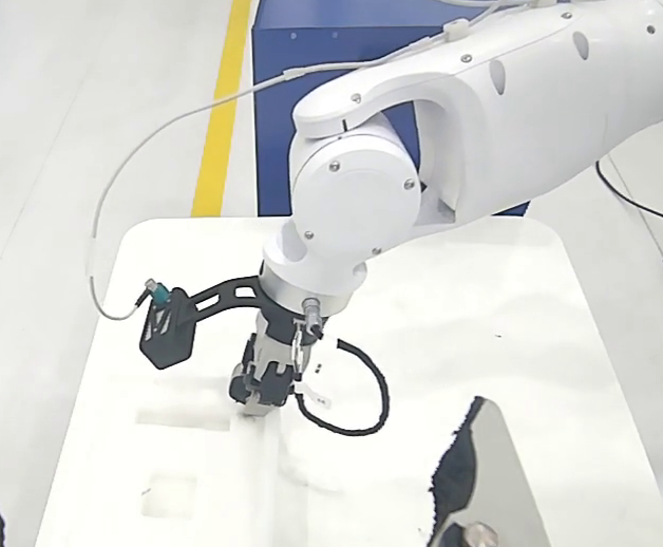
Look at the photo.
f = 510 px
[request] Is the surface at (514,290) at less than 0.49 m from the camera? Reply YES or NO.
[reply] NO
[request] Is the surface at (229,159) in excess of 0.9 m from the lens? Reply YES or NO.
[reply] YES
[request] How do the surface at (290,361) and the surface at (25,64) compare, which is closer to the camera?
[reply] the surface at (290,361)
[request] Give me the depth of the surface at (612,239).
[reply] 1.72 m
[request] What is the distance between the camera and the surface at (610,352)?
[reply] 1.42 m
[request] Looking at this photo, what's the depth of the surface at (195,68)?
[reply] 2.32 m
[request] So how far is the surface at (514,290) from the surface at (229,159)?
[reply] 1.39 m
